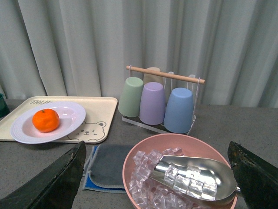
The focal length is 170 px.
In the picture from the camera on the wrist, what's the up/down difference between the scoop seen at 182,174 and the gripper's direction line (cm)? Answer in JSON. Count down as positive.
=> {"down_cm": 19.5}
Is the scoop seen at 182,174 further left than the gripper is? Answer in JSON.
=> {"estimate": false}
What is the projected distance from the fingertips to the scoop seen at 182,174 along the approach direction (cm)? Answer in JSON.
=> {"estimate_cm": 13.6}
